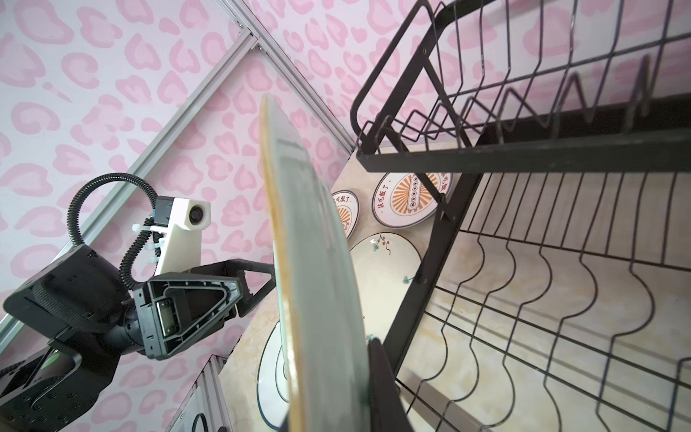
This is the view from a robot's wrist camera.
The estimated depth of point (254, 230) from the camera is 71 cm.
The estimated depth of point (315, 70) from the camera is 63 cm.
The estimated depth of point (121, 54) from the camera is 50 cm.
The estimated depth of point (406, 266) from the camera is 41 cm.
